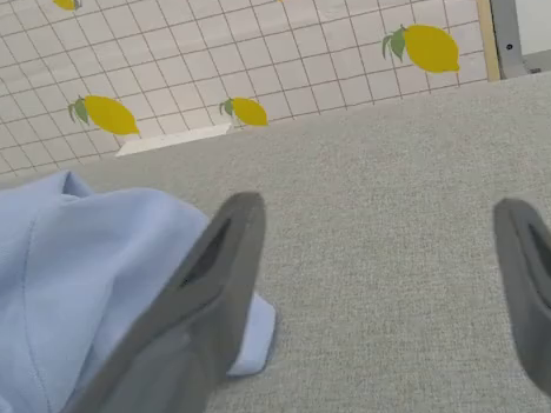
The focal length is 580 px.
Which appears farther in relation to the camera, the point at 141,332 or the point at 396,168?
the point at 396,168

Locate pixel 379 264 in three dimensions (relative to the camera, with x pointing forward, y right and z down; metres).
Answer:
(0.276, 0.050, 0.028)

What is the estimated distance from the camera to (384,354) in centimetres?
23.4

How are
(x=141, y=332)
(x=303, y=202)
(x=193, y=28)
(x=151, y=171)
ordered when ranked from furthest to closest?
(x=193, y=28) → (x=151, y=171) → (x=303, y=202) → (x=141, y=332)

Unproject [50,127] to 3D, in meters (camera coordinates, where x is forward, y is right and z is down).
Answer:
(1.146, -0.420, -0.151)

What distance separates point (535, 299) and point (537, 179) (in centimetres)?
23.1

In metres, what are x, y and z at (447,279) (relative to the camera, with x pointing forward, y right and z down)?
(0.254, 0.077, 0.033)

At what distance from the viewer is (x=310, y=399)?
23.0cm

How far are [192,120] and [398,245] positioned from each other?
2.717 feet

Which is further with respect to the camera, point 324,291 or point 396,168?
point 396,168

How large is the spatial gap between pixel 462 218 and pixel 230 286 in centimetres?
21.8

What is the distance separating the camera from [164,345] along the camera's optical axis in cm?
8.0

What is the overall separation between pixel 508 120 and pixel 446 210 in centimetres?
10.1

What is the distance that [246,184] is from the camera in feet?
1.259

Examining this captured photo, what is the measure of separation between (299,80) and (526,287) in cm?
91.2

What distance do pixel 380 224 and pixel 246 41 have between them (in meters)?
0.711

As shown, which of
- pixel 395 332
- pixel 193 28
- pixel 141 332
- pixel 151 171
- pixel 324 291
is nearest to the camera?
pixel 141 332

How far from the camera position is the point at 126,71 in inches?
40.62

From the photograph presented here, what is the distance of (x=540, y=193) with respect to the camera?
10.98 inches

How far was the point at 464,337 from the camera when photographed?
0.748 feet

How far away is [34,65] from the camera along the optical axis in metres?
1.063

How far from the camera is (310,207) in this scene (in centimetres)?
33.4
